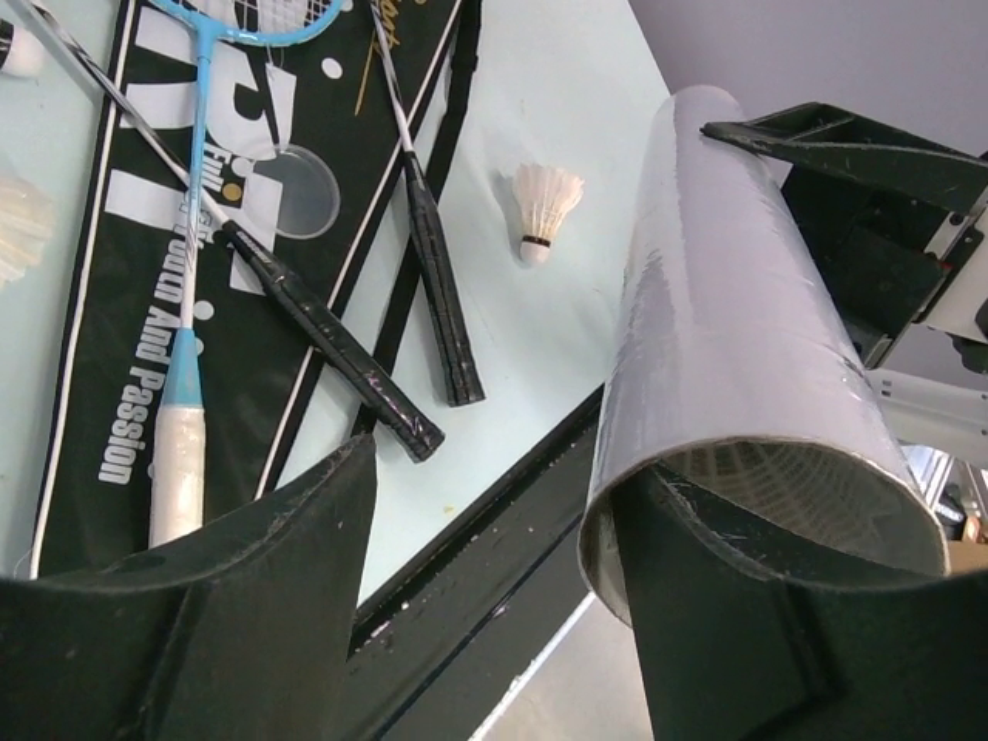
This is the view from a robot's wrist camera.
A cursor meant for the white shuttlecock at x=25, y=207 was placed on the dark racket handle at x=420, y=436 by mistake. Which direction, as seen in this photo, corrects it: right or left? left
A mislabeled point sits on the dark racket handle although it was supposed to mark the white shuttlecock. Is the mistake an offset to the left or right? right
